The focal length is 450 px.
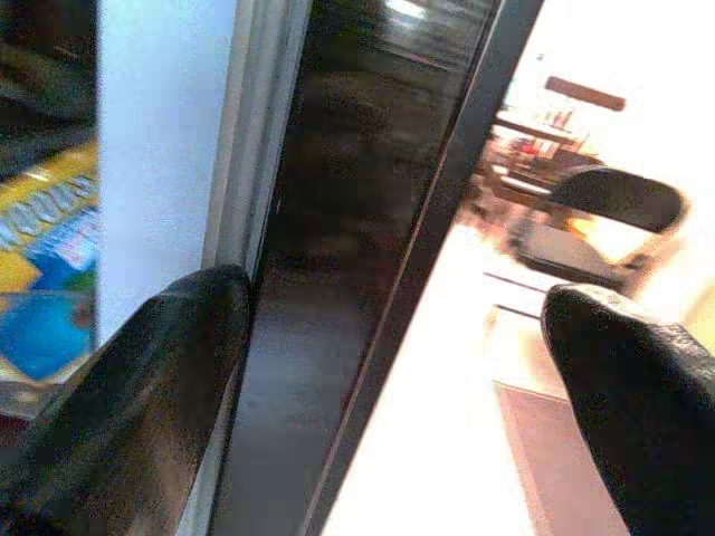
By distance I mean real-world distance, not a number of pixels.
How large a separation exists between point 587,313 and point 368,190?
1.85 inches

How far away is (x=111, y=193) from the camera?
0.092 m

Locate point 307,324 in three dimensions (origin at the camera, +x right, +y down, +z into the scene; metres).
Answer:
(-0.011, 0.013, 0.098)

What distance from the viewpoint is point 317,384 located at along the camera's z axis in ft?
0.352

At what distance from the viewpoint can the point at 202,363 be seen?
0.073 metres

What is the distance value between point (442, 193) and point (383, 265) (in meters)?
0.019

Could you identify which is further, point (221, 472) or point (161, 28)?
point (221, 472)

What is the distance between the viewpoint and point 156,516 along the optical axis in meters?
0.064

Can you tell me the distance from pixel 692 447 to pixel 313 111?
2.92 inches

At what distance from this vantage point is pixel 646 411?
0.067m

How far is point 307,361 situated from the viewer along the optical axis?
10.3 cm

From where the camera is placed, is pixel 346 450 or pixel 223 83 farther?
pixel 346 450

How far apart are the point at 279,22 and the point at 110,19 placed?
0.097 feet

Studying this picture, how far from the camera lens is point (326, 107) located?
0.076 meters

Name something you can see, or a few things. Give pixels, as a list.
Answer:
- chair (615, 206)

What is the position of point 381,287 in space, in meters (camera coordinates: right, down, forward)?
(0.005, 0.005, 0.095)

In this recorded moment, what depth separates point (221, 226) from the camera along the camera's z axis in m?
0.091
